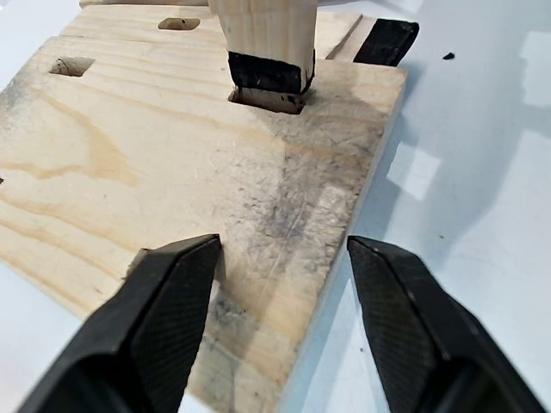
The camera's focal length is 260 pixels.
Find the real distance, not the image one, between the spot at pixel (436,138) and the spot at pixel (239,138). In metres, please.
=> about 0.11 meters
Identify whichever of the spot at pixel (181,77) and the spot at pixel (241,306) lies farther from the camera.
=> the spot at pixel (181,77)
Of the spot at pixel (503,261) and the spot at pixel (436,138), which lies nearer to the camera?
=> the spot at pixel (503,261)
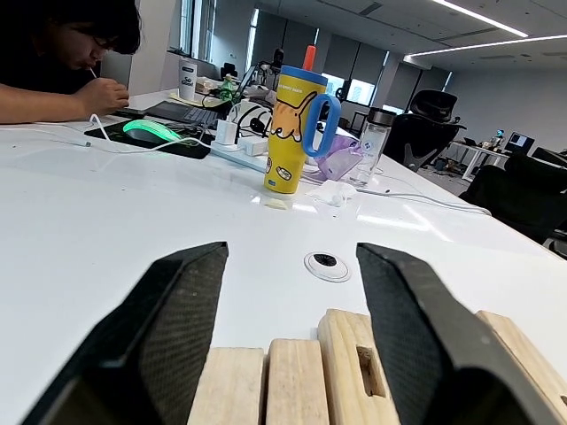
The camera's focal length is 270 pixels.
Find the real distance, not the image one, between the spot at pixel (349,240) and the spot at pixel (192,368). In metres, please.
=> about 0.36 meters
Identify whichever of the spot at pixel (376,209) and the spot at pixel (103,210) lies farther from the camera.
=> the spot at pixel (376,209)
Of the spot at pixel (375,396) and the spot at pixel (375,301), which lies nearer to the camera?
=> the spot at pixel (375,301)
